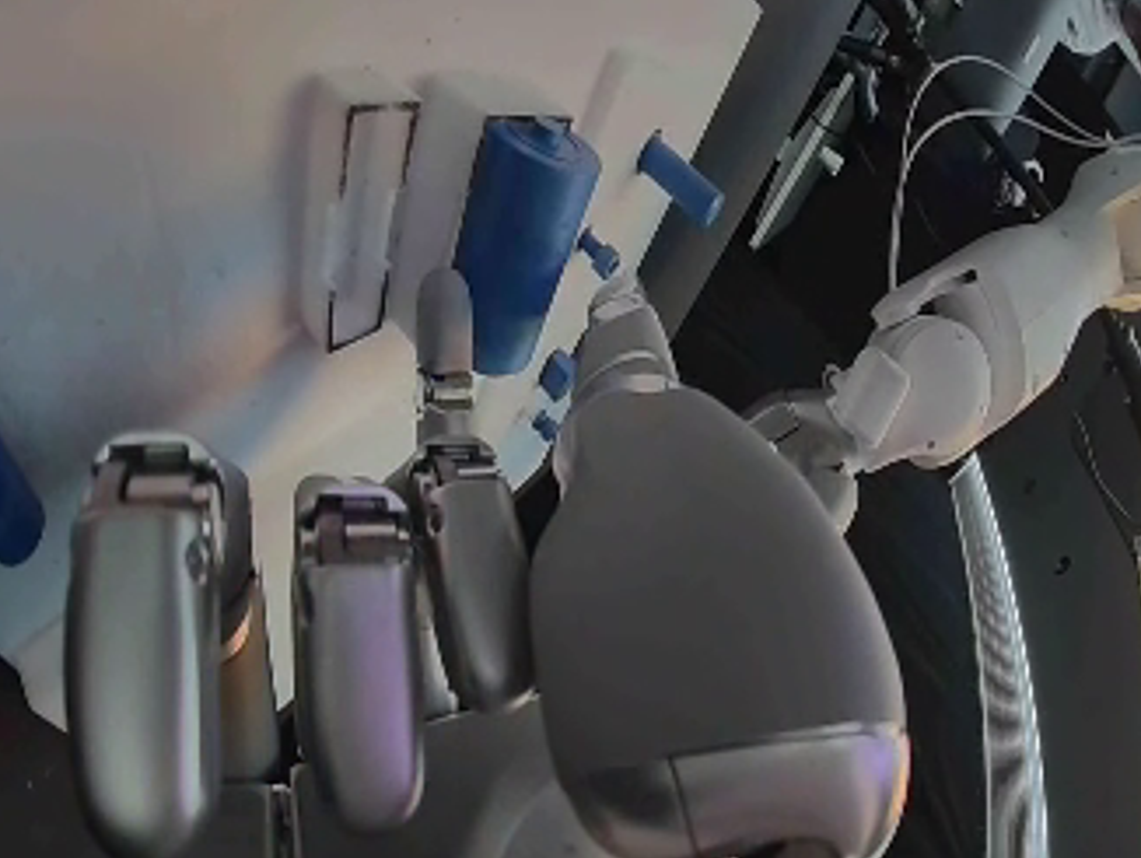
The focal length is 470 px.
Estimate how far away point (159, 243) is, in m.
0.074
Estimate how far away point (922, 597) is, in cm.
174.8
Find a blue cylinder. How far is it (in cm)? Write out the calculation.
Location: (526, 236)
Edges: (465, 231), (566, 259)
Apparent span = √((566 − 465)² + (259 − 231)²) = 105 px
Real span ≈ 2.7 cm
Depth = focal length × real span ÷ apparent span = 470 × 2.7 ÷ 105 = 12.1 cm
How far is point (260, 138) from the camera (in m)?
0.080
